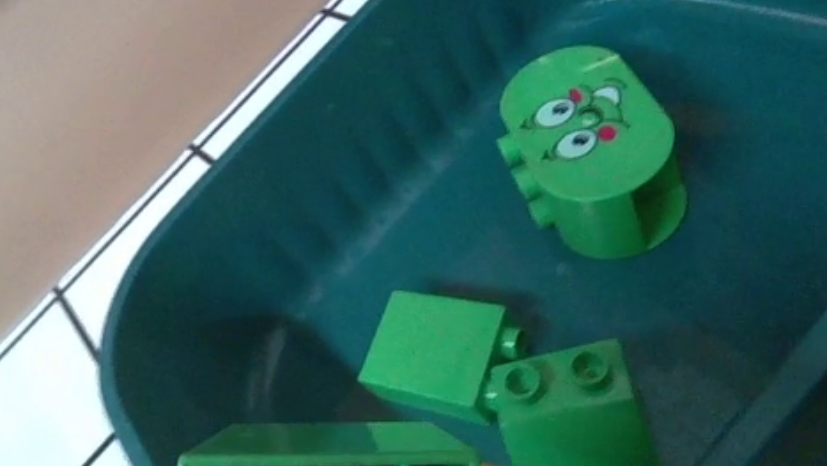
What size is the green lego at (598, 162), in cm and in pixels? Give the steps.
Actual span ≈ 6.8 cm
Edge pixels: (546, 54), (642, 252)
Apparent span = √((642 − 546)² + (252 − 54)²) = 220 px
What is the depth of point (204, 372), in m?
0.23
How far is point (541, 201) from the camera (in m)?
0.21
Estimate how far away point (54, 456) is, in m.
0.29
